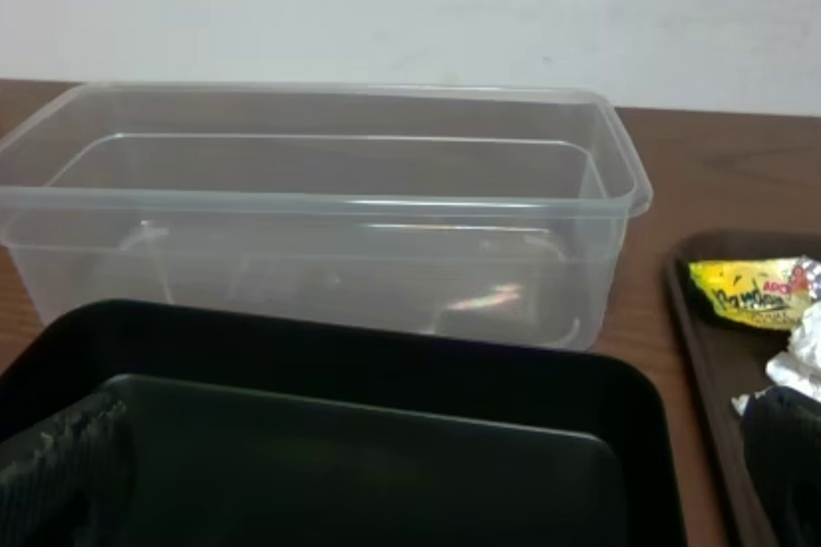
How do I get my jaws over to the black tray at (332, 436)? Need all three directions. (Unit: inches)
left 1.8, down 5.9 and forward 5.5

